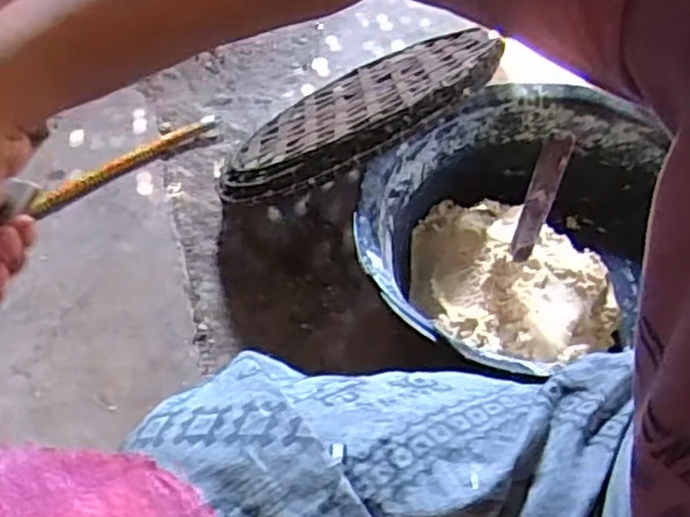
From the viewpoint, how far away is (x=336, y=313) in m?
0.94

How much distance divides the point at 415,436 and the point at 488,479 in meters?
0.06

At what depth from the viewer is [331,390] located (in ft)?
1.73

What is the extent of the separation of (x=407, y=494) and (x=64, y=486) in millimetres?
209

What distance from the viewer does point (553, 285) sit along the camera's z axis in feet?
2.65

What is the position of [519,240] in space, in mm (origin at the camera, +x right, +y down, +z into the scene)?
(182, -18, 751)

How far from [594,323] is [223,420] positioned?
0.49 metres

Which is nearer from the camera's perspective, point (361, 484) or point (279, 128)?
point (361, 484)

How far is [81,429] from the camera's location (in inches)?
33.58

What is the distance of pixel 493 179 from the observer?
38.55 inches

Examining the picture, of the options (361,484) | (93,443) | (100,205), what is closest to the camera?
(361,484)

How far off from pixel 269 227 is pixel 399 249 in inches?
9.02

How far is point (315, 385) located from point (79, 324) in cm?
53.3

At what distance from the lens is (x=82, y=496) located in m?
0.39

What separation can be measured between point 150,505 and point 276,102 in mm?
903

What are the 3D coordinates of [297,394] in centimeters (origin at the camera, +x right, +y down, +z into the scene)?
(-3.4, 9.9, 52.5)

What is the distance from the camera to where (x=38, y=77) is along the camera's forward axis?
11.17 inches

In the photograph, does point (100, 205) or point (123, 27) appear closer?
point (123, 27)

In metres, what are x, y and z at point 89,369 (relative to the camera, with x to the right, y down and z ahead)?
(-0.321, 0.140, 0.906)

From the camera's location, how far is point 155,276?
99.7 cm

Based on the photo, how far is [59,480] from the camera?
1.303 ft

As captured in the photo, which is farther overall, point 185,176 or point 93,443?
point 185,176

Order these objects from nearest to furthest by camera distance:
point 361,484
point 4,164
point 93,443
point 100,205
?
point 4,164 < point 361,484 < point 93,443 < point 100,205
